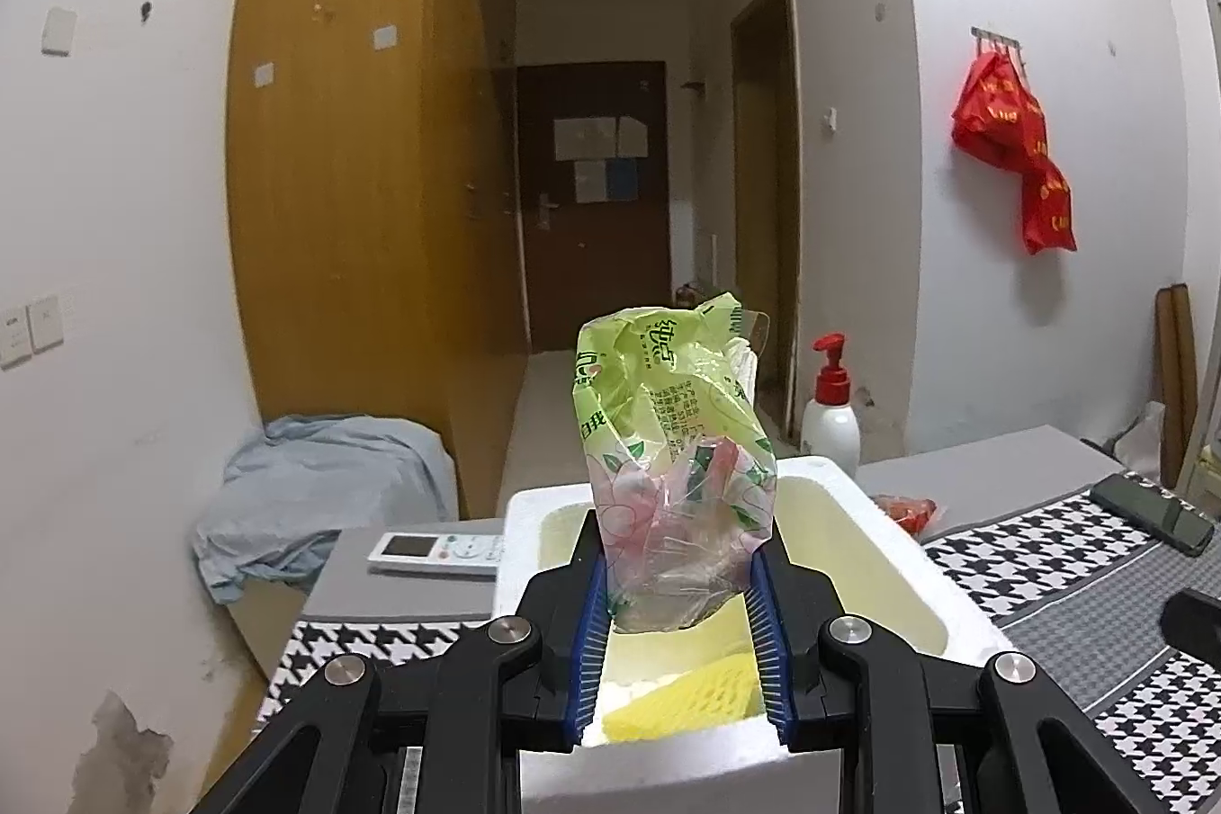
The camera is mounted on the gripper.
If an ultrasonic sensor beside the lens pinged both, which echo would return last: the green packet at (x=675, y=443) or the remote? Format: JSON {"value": "the remote"}
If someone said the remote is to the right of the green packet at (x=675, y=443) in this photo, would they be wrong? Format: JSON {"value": "yes"}
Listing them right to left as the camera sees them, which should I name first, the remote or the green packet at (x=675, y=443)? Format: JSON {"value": "the green packet"}
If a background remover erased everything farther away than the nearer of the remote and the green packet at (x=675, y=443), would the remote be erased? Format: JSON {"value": "yes"}
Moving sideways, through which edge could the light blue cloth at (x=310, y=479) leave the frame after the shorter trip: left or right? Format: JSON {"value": "left"}
